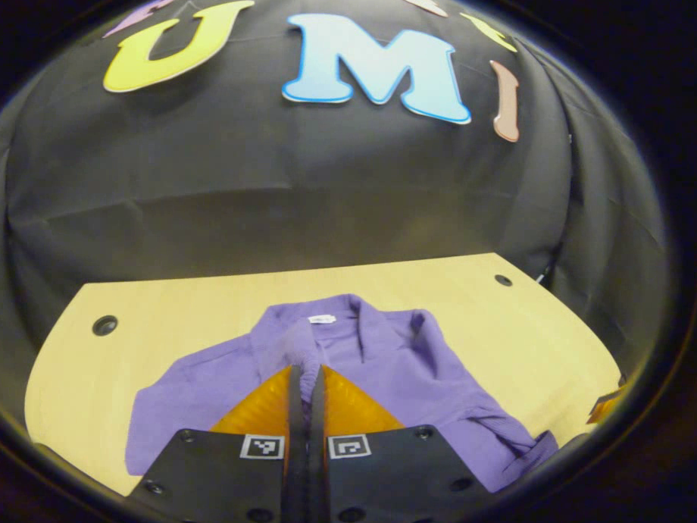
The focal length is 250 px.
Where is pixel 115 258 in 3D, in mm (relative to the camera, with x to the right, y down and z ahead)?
(-528, -12, 365)

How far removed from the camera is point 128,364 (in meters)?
0.195

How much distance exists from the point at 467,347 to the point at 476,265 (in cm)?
34.3

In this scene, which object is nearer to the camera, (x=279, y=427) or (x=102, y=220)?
(x=279, y=427)

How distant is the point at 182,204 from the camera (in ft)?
1.213

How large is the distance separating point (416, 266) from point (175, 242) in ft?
1.759

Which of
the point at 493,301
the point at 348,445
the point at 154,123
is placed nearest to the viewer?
the point at 348,445

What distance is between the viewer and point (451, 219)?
561 mm

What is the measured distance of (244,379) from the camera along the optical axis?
0.697 feet

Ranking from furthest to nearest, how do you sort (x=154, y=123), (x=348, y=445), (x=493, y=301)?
(x=493, y=301) → (x=154, y=123) → (x=348, y=445)

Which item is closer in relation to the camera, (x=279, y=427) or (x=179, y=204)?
(x=279, y=427)

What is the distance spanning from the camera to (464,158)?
0.475 m

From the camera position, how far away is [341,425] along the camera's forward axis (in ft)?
0.256

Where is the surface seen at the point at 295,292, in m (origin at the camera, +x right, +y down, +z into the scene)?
(-0.091, 0.061, 0.412)

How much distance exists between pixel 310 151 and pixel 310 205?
0.112 m

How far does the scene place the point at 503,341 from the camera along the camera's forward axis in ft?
1.114

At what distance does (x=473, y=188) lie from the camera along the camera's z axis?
531 mm

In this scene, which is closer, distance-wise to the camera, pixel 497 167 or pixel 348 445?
pixel 348 445

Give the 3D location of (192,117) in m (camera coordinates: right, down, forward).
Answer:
(-0.268, -0.310, 0.303)

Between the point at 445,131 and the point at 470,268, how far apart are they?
37.9cm

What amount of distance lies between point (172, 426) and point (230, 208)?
1.320 ft

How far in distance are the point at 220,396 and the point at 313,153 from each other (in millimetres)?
424

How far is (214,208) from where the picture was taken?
39.1cm
